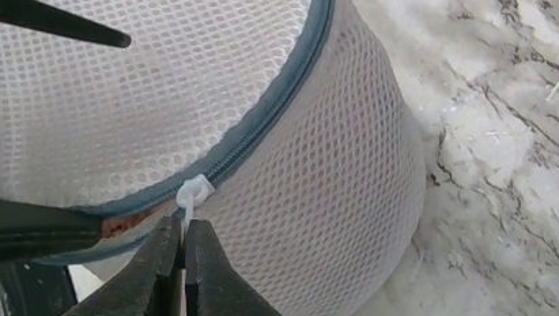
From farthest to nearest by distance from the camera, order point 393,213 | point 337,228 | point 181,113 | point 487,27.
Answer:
1. point 487,27
2. point 393,213
3. point 337,228
4. point 181,113

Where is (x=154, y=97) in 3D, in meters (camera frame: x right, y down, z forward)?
(-0.036, -0.017, 0.165)

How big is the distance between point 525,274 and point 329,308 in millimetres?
101

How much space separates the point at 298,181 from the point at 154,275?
0.272 feet

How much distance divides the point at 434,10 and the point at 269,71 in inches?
7.13

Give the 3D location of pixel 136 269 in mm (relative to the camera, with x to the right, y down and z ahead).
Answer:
(-26, 20, 103)

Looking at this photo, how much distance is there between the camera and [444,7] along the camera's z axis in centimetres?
31.4

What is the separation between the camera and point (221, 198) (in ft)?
0.532

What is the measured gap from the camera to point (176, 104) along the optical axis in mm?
163

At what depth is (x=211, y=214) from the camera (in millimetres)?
162

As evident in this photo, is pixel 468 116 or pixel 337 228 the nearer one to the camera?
pixel 337 228

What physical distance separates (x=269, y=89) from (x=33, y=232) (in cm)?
7.3

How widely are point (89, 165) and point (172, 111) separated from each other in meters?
0.029

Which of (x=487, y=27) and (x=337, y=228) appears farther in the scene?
(x=487, y=27)

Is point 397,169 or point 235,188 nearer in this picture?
point 235,188

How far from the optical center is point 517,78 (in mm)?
288

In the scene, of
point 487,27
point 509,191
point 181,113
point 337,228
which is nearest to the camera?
point 181,113

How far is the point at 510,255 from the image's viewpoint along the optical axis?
269mm

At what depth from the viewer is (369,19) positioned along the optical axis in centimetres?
33.2

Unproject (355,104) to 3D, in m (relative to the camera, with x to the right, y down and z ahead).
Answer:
(0.022, -0.016, 0.183)

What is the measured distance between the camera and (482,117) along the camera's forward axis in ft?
0.951

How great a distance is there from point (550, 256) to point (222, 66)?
175 millimetres

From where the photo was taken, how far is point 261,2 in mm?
170
